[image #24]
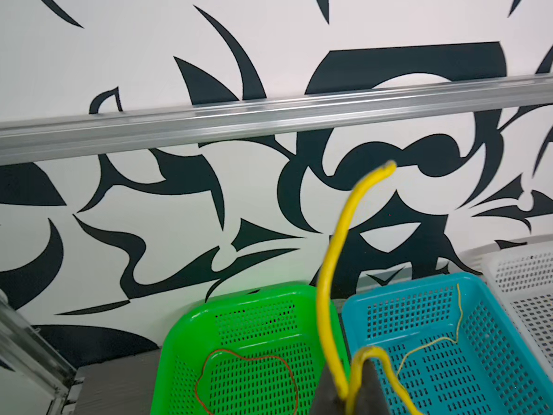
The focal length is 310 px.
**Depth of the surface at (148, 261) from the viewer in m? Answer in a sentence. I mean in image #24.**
Looking through the camera, the surface at (148, 261) is about 0.523 m away.

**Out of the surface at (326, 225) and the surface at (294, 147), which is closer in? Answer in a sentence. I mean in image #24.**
For the surface at (326, 225) versus the surface at (294, 147), closer to the camera is the surface at (294, 147).

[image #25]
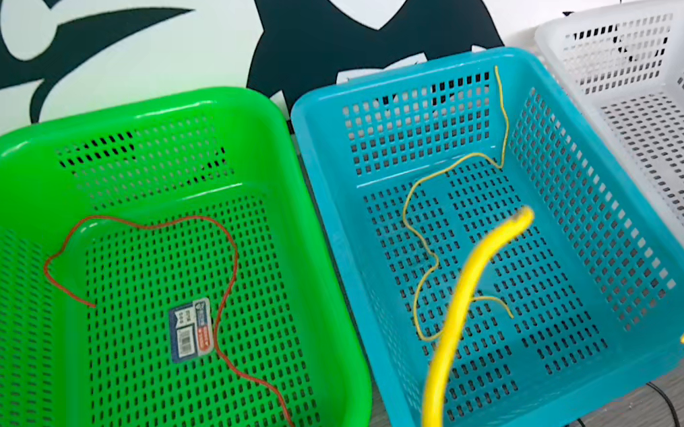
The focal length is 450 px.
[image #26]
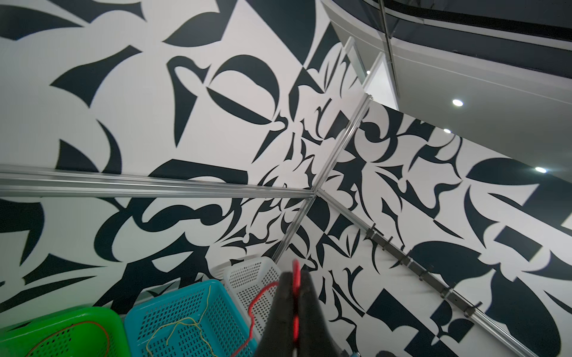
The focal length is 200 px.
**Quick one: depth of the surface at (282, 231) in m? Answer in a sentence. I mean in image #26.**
From where the picture was taken, the surface at (282, 231) is about 1.052 m away.

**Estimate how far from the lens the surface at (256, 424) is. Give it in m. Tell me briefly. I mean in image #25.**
The depth at the surface at (256, 424) is 0.388 m.

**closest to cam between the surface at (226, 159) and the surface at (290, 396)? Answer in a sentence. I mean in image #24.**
Of the surface at (226, 159) and the surface at (290, 396), the shallower in depth is the surface at (226, 159).

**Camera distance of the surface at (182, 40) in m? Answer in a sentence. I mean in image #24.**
Seen from the camera, the surface at (182, 40) lies at a depth of 0.343 m.

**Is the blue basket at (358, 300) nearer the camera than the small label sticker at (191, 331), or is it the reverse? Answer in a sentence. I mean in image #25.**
Between the blue basket at (358, 300) and the small label sticker at (191, 331), the one more in the foreground is the blue basket.

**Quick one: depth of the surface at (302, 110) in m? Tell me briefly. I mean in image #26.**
The surface at (302, 110) sits 0.673 m from the camera.

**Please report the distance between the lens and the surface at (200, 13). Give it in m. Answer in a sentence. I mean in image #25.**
The surface at (200, 13) lies at roughly 0.482 m from the camera.

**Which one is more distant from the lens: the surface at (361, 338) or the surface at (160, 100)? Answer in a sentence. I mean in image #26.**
Checking the surface at (361, 338) against the surface at (160, 100), the farther from the camera turns out to be the surface at (361, 338).

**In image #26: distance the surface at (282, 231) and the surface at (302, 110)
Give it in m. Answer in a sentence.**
As the crow flies, the surface at (282, 231) to the surface at (302, 110) is 0.624 m.

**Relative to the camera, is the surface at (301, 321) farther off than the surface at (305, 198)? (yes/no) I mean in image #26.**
no

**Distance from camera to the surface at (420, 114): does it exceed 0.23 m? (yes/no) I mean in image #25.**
yes

